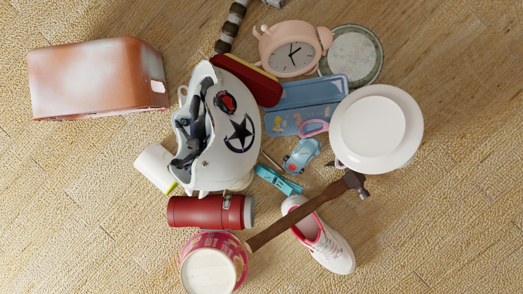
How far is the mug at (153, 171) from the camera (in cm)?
89.7
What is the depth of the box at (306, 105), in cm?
85.8
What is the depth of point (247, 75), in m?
0.807
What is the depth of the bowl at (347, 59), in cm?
85.3
